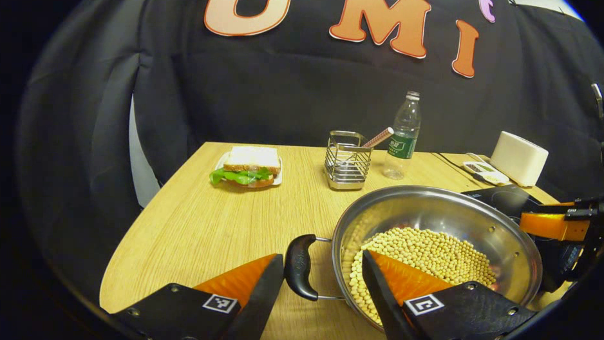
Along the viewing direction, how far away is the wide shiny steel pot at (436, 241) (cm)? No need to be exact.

About 25 centimeters.

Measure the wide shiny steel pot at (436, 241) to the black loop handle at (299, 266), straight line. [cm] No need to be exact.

About 23 centimeters.

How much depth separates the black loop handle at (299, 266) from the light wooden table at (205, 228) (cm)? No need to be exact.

About 13 centimeters.

